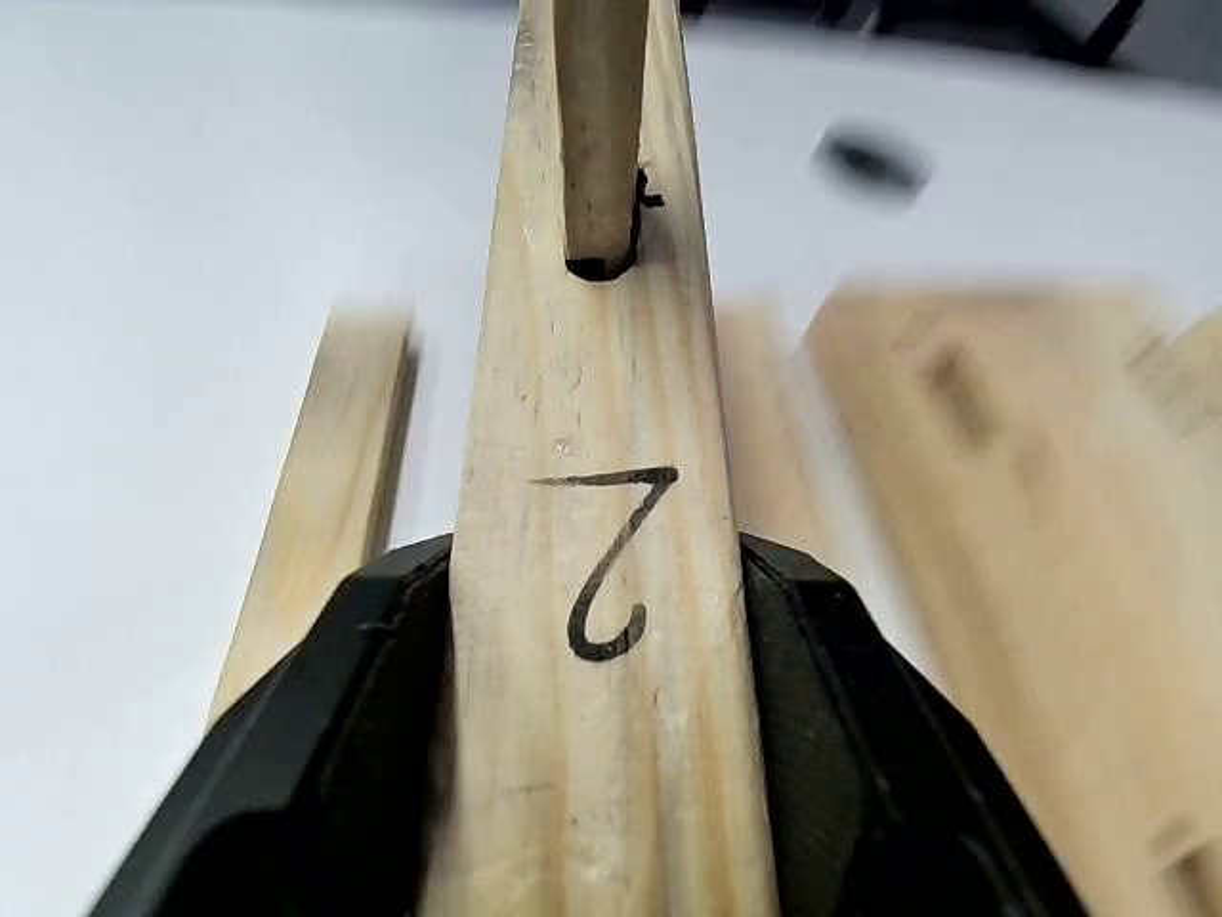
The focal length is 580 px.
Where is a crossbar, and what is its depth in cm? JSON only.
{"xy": [596, 117], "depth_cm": 7.9}
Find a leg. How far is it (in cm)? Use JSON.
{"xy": [592, 574], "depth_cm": 7.8}
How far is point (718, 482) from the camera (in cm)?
8.5
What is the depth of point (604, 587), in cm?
7.7
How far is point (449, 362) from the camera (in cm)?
21.6
